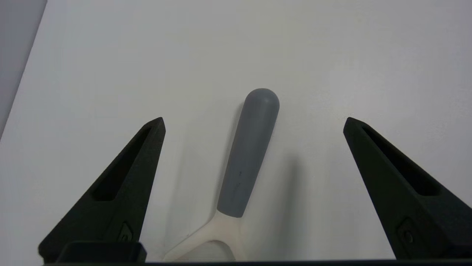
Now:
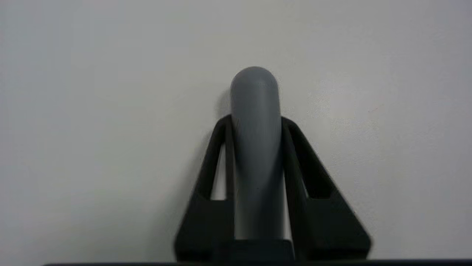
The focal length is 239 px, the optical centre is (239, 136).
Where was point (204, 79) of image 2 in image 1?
[218, 98]
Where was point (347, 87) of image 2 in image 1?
[323, 102]
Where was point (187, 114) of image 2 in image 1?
[206, 123]
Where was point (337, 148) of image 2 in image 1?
[313, 148]
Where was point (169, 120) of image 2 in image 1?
[193, 127]
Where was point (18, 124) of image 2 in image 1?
[95, 129]
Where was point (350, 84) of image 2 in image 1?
[325, 100]
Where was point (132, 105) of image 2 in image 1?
[168, 116]
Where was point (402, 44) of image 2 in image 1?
[368, 69]
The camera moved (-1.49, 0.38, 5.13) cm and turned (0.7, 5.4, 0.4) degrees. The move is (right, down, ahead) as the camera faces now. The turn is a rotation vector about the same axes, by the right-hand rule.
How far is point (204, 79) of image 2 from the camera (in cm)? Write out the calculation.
Same point in image 1: (218, 98)
Lens distortion: small
With the camera's turn undone = (218, 98) rotated by (-0.7, -5.4, -0.4) degrees = (195, 101)
Shift in y = 101 - 79 = 22 px
Pixels from centre = 101 - 136 = -35 px
Depth = (focal length × move down - pixels from centre × move ahead) / shift = (239 × 0.38 - (-35) × 5.13) / 22 = (90.82 - (-179.55)) / 22 = 270.37 / 22 = 12.3 cm
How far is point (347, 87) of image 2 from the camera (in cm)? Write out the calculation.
Same point in image 1: (323, 102)
Lens distortion: small
With the camera's turn undone = (323, 102) rotated by (-0.7, -5.4, -0.4) degrees = (298, 105)
Shift in x = 298 - 347 = -49 px
Pixels from centre = 298 - 239 = 59 px
Depth = (focal length × move right - pixels from centre × move ahead) / shift = (239 × (-1.49) - 59 × 5.13) / (-49) = (-356.11 - 302.67) / (-49) = -658.78 / (-49) = 13.4 cm
